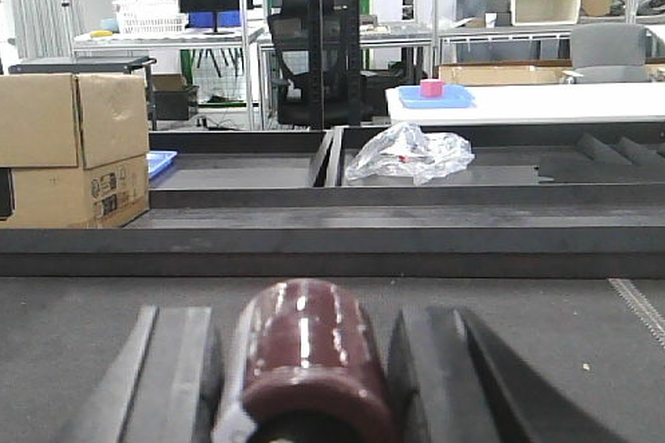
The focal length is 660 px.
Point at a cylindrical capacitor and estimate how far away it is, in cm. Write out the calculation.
Pixel: (307, 438)
Edges: (222, 398), (387, 398)
Span in pixels = 387 - 222 = 165 px
Physical span ≈ 2.3 cm
Depth = focal length · physical span / span in pixels = 660 · 2.3 / 165 = 9.2 cm
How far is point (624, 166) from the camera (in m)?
1.464
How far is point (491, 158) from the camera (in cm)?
162.1
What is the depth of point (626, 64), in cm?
279.3
